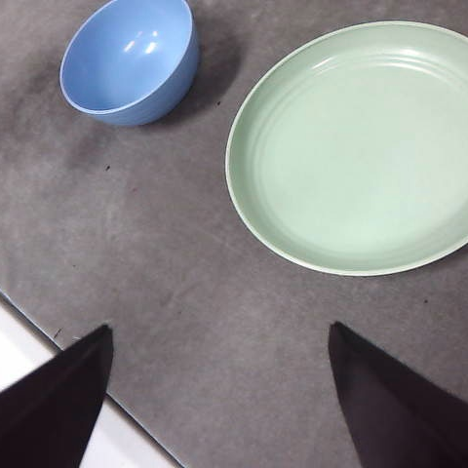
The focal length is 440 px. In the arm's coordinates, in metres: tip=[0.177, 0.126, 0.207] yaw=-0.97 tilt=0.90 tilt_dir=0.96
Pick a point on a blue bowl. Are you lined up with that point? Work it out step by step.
Blue bowl: at (129, 65)
Where the gripper would land if it went straight down: (339, 400)
Error right in the image ≈ -0.171 m
Error up in the image ≈ 0.325 m
Image right, in the arm's axes = (cos(yaw), sin(yaw)) = (cos(-0.97), sin(-0.97)) = (0.565, -0.825)
Image up, in the arm's axes = (-sin(yaw), cos(yaw)) = (0.825, 0.565)
Move = error right · image right + error up · image up = -0.171 · (0.565, -0.825) + 0.325 · (0.825, 0.565) = (0.172, 0.325) m
Goal = tip + move = (0.177, 0.126) + (0.172, 0.325) = (0.349, 0.451) m
Length of the move = √(0.172² + 0.325²) = 0.368 m
Lined up (within 0.02 m)? 0.368 ≥ 0.02, so no
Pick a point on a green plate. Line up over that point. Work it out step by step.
Green plate: at (375, 150)
Where the gripper would land if it went straight down: (339, 400)
Error right in the image ≈ 0.047 m
Error up in the image ≈ 0.173 m
Image right, in the arm's axes = (cos(yaw), sin(yaw)) = (cos(-0.97), sin(-0.97)) = (0.565, -0.825)
Image up, in the arm's axes = (-sin(yaw), cos(yaw)) = (0.825, 0.565)
Move = error right · image right + error up · image up = 0.047 · (0.565, -0.825) + 0.173 · (0.825, 0.565) = (0.169, 0.059) m
Goal = tip + move = (0.177, 0.126) + (0.169, 0.059) = (0.346, 0.185) m
Length of the move = √(0.169² + 0.059²) = 0.179 m
Already lined up (within 0.02 m)? 0.179 ≥ 0.02, so no
